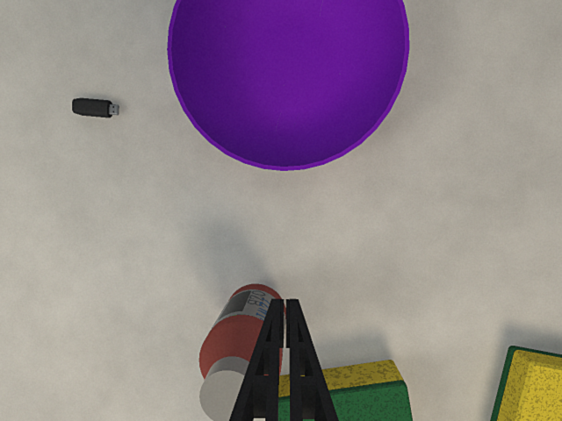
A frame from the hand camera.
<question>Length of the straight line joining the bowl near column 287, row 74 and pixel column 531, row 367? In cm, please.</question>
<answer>28.7</answer>
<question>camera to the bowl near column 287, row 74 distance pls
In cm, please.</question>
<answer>24.5</answer>
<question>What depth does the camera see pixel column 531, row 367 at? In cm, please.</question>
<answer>23.2</answer>
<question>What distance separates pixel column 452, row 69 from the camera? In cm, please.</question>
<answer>24.2</answer>
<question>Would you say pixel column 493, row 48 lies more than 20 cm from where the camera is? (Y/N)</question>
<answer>Y.</answer>
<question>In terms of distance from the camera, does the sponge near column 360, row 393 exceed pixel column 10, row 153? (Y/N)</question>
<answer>N.</answer>
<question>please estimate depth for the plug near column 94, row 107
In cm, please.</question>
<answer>25.2</answer>
